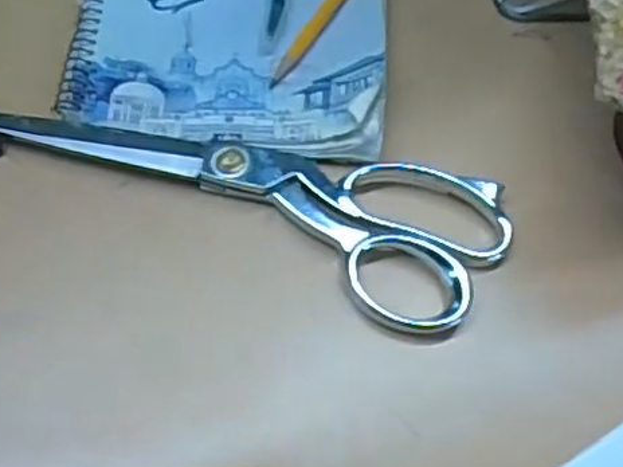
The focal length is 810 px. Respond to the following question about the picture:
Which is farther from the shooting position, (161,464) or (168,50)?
(168,50)

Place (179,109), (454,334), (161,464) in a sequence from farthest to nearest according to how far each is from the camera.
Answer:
1. (179,109)
2. (454,334)
3. (161,464)

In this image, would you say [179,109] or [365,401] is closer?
[365,401]

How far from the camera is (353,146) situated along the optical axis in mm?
366

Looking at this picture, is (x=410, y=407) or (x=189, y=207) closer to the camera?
(x=410, y=407)

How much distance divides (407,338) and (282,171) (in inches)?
3.51

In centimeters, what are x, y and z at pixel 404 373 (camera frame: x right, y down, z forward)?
(3.7, 5.6, 32.7)

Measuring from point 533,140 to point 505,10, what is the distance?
7.7 cm

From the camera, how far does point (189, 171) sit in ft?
1.165

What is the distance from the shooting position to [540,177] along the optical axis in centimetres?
38.6

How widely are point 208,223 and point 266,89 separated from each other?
0.242 ft

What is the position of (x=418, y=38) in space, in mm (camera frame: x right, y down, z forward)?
(53, -99, 423)

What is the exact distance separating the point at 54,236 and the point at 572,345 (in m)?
0.224

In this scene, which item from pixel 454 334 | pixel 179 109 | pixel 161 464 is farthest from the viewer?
pixel 179 109

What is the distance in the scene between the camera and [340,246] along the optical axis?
34.5cm

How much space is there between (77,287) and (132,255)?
0.092ft

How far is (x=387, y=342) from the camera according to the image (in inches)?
13.13

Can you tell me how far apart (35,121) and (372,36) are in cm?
16.5

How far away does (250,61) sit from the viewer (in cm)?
39.5

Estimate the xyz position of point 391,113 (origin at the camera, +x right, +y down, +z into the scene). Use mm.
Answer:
(38, -58, 402)

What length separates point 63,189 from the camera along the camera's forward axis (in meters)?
0.360

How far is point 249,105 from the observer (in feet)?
1.254

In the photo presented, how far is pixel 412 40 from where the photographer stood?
0.422 meters
